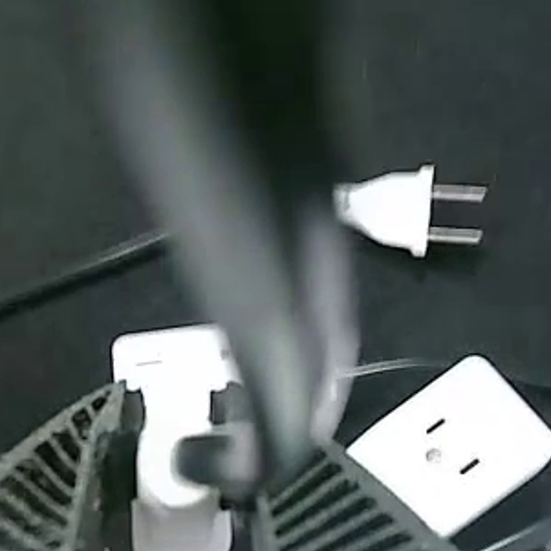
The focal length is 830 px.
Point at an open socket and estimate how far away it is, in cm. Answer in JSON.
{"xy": [456, 443], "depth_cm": 19.5}
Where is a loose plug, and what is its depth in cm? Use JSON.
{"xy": [410, 213], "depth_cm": 24.1}
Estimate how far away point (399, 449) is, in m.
0.197
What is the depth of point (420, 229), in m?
0.240
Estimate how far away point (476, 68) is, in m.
0.268
